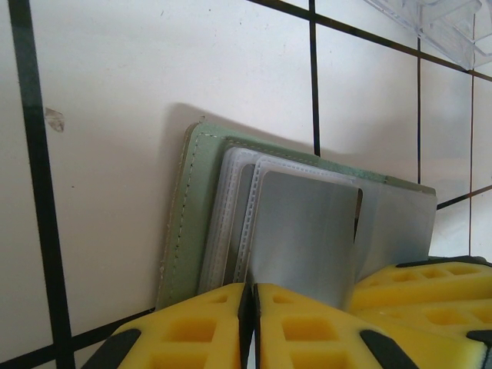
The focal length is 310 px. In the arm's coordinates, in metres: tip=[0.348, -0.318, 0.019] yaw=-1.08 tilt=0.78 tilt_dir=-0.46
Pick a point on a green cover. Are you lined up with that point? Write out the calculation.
Green cover: pixel (207, 141)
Going straight down, the gripper lands at: (224, 284)
Offset right in the picture ≈ -0.012 m
Offset up in the picture ≈ 0.048 m
Picture right, in the arm's axes = (cos(yaw), sin(yaw)) = (cos(-1.08), sin(-1.08)) = (0.471, -0.882)
Picture up, in the arm's axes = (-sin(yaw), cos(yaw)) = (0.882, 0.471)
Move = offset right × picture right + offset up × picture up = -0.012 × (0.471, -0.882) + 0.048 × (0.882, 0.471) = (0.037, 0.033) m
Goal = tip + move = (0.348, -0.318) + (0.037, 0.033) = (0.385, -0.285) m
Distance to move = √(0.037² + 0.033²) = 0.050 m
Lined up (within 0.02 m)? 0.050 ≥ 0.02, so no
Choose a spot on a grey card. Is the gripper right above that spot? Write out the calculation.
Grey card: pixel (303, 253)
Going straight down, the gripper lands at: (224, 284)
Offset right in the picture ≈ 0.022 m
Offset up in the picture ≈ 0.011 m
Picture right, in the arm's axes = (cos(yaw), sin(yaw)) = (cos(-1.08), sin(-1.08)) = (0.471, -0.882)
Picture up, in the arm's axes = (-sin(yaw), cos(yaw)) = (0.882, 0.471)
Move = offset right × picture right + offset up × picture up = 0.022 × (0.471, -0.882) + 0.011 × (0.882, 0.471) = (0.020, -0.014) m
Goal = tip + move = (0.348, -0.318) + (0.020, -0.014) = (0.368, -0.332) m
Distance to move = √(0.020² + (-0.014)²) = 0.024 m
Lined up (within 0.02 m)? 0.024 ≥ 0.02, so no
